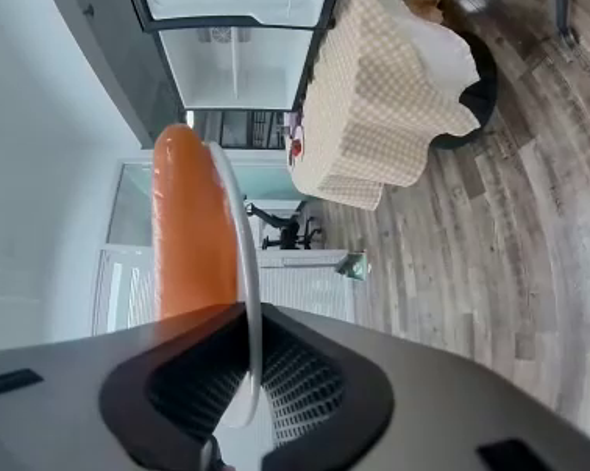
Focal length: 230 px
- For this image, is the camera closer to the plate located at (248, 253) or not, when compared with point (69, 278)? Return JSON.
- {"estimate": true}
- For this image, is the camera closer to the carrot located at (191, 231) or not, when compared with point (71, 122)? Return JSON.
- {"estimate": true}
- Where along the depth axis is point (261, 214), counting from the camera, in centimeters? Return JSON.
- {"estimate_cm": 307.8}
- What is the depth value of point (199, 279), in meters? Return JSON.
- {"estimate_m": 0.104}
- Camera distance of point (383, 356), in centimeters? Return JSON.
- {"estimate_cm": 7.4}
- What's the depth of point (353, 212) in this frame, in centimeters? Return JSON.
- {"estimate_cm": 218.6}
